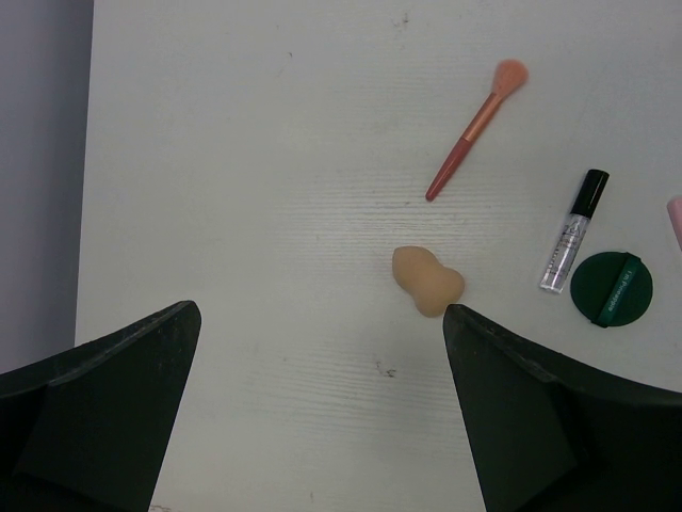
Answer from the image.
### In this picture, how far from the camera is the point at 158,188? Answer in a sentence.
From the viewpoint of this photo, the point at 158,188 is 36.2 centimeters away.

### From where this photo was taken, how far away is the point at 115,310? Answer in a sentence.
Seen from the camera, the point at 115,310 lies at a depth of 36.7 centimeters.

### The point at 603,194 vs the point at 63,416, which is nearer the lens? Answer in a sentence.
Between the point at 603,194 and the point at 63,416, the one closer to the camera is the point at 63,416.

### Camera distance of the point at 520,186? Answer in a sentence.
In camera coordinates, the point at 520,186 has a depth of 30.2 centimeters.

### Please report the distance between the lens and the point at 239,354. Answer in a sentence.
In camera coordinates, the point at 239,354 has a depth of 34.2 centimeters.

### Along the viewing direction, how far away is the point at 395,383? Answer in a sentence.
The depth of the point at 395,383 is 31.5 centimeters.

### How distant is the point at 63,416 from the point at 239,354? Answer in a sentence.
The Euclidean distance from the point at 239,354 to the point at 63,416 measures 27.1 centimeters.

